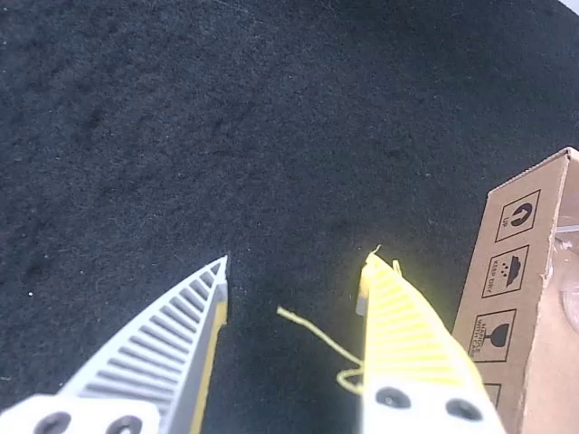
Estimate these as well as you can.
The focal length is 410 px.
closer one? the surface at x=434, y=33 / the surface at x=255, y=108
The surface at x=255, y=108.
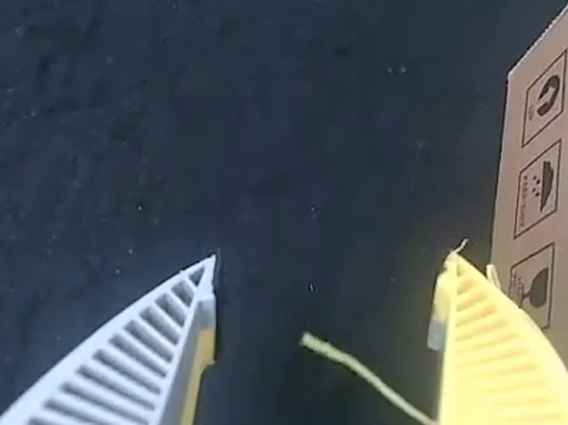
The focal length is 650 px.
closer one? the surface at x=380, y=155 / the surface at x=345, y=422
The surface at x=345, y=422.
